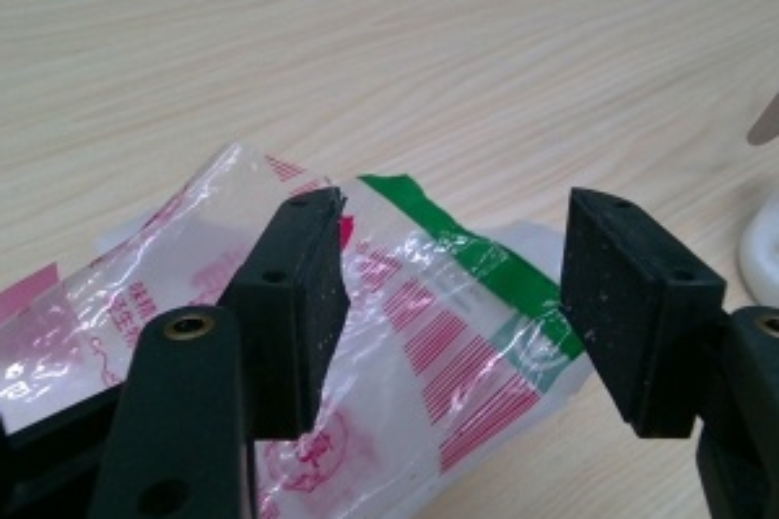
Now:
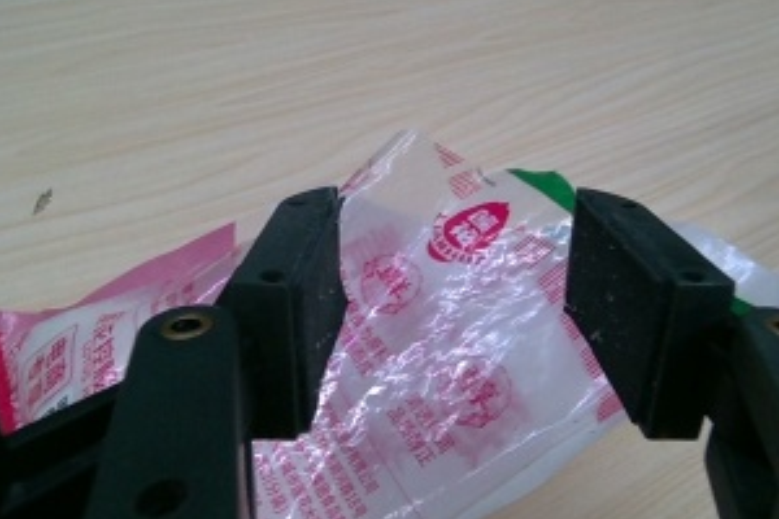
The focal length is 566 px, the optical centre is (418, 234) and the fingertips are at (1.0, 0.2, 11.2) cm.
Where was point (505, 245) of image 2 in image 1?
[351, 265]
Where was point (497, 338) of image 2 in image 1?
[336, 380]
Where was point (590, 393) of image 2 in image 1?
[428, 441]
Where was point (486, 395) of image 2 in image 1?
[319, 451]
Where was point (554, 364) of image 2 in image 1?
[394, 406]
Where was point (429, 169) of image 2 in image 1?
[263, 185]
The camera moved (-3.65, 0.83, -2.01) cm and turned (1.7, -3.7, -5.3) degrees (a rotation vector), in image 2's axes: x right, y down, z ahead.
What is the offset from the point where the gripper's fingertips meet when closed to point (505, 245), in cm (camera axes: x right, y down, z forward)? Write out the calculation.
Same point in image 1: (351, 265)
Lens distortion: small
With the camera's turn undone = (351, 265) rotated by (-1.7, 3.7, 5.3) degrees = (384, 277)
Shift in x = 384 - 505 = -121 px
Pixels from centre = 384 - 418 = -34 px
Depth = (focal length * move right - pixels from centre * move ahead) / shift = (566 * (-3.65) - (-34) * (-2.01)) / (-121) = (-2065.9 - 68.34) / (-121) = -2134.24 / (-121) = 17.6 cm
Right of the camera = (x - centre x) * depth / focal length = (505 - 418) * 17.6 / 566 = 2.7 cm
Down from the camera = (y - centre y) * depth / focal length = (245 - 234) * 17.6 / 566 = 0.3 cm
From the fingertips = (right, down, depth) - fingertips = (2.7, 0.3, 17.6) - (1.0, 0.2, 11.2) = (1.7, 0.1, 6.4) cm
Between the fingers? no
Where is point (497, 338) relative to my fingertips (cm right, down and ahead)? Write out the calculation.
Same point in image 1: (336, 380)
Lens distortion: small
With the camera's turn undone = (336, 380) rotated by (-1.7, 3.7, 5.3) degrees = (359, 390)
Shift in x = 359 - 497 = -138 px
Pixels from centre = 359 - 418 = -59 px
Depth = (focal length * move right - pixels from centre * move ahead) / shift = (566 * (-3.65) - (-59) * (-2.01)) / (-138) = (-2065.9 - 118.59) / (-138) = -2184.49 / (-138) = 15.8 cm
Right of the camera = (x - centre x) * depth / focal length = (497 - 418) * 15.8 / 566 = 2.2 cm
Down from the camera = (y - centre y) * depth / focal length = (338 - 234) * 15.8 / 566 = 2.9 cm
From the fingertips = (right, down, depth) - fingertips = (2.2, 2.9, 15.8) - (1.0, 0.2, 11.2) = (1.2, 2.7, 4.6) cm
Between the fingers? no
